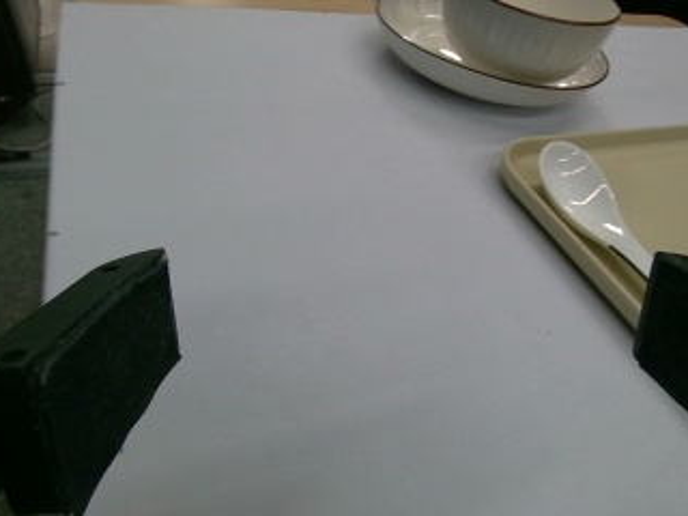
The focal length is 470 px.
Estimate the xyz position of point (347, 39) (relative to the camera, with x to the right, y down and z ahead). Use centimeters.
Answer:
(0.3, -17.4, 37.1)

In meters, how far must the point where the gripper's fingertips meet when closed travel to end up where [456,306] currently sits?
0.094

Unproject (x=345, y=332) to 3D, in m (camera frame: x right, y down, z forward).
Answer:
(0.001, 0.029, 0.180)

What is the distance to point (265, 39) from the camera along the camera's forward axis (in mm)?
348

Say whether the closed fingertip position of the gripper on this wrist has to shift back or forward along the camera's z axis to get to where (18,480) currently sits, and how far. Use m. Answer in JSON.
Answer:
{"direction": "back", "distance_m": 0.053}

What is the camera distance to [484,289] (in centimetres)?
20.6

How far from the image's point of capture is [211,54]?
31.8cm

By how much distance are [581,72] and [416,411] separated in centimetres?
28.9

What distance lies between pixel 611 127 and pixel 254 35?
0.274m

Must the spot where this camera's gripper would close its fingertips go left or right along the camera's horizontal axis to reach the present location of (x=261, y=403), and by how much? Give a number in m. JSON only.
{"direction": "left", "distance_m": 0.041}

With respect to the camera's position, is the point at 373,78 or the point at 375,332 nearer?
the point at 375,332

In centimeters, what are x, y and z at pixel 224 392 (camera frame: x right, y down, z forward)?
(-4.0, 4.5, 15.7)

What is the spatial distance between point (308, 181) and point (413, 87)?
0.139 meters

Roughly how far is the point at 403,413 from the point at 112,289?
4.49 inches

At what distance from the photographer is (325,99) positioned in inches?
11.64

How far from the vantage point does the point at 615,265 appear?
0.733ft

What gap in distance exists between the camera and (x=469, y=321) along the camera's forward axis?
0.629 feet

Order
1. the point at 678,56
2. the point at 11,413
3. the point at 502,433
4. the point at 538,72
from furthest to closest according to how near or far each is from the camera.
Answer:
the point at 678,56 → the point at 538,72 → the point at 502,433 → the point at 11,413

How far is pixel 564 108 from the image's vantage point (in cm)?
34.8

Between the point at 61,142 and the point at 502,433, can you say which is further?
the point at 61,142

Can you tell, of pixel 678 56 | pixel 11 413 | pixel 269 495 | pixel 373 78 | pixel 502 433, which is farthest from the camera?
pixel 678 56

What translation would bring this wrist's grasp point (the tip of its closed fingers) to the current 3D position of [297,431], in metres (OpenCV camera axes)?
(-0.028, 0.054, 0.041)

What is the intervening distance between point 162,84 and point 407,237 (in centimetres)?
17.8

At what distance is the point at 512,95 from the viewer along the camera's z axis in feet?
0.986

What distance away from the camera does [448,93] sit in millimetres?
331

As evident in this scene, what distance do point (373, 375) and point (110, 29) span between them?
1.014 feet

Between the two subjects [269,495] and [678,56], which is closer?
[269,495]
